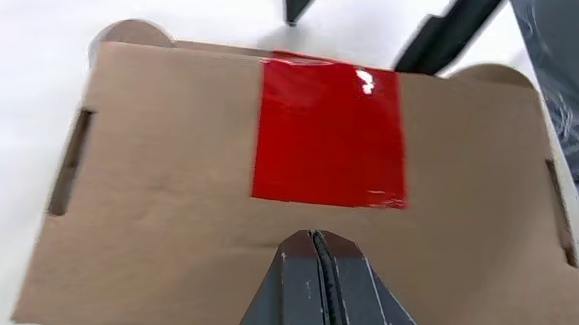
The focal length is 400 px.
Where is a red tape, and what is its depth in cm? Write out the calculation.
Location: (330, 132)
Opposite edges: (259, 125), (402, 138)
Span in pixels = √((402 − 259)² + (138 − 125)²) = 144 px
True span ≈ 4.1 cm
Depth = focal length × true span / span in pixels = 400 × 4.1 / 144 = 11.4 cm
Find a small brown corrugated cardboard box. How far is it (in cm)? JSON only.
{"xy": [156, 246], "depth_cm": 9.8}
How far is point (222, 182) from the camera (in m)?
0.105
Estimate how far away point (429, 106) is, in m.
0.119
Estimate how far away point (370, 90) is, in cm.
11.9
